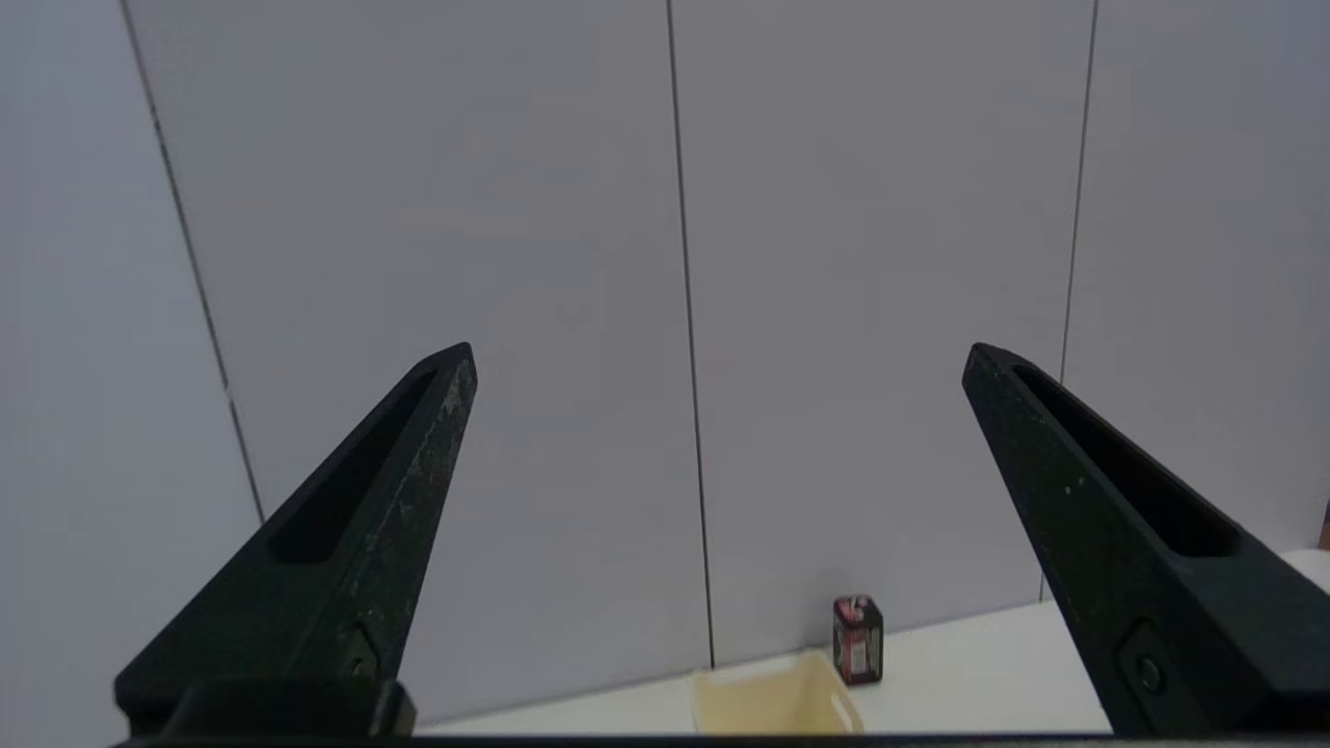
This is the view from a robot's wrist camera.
### Whats the length of the dark box
Looks like 8.8 cm.

### Which is farther from the spot the photo was taken from, the dark box or the bin?
The dark box is the farther one.

### Ignore everything else; how wide is the dark box?
Somewhere near 4.9 cm.

